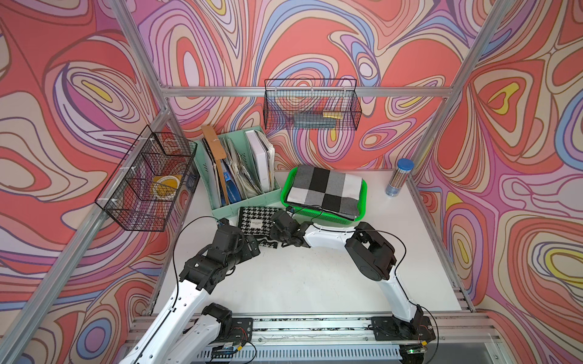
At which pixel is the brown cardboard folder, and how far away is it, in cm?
(219, 155), 81.2 cm
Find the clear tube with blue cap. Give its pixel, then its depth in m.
(404, 166), 0.980 m
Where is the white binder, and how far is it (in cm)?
(249, 189), 105.5 cm
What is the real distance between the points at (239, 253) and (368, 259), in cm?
36.0
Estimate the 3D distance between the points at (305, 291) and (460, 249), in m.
0.65
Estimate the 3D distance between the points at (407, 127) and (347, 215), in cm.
54.2
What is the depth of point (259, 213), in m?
0.99
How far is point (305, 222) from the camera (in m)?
0.75
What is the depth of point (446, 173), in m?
0.98
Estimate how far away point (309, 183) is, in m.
1.02
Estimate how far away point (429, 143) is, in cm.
108.9
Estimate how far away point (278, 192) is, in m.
1.03
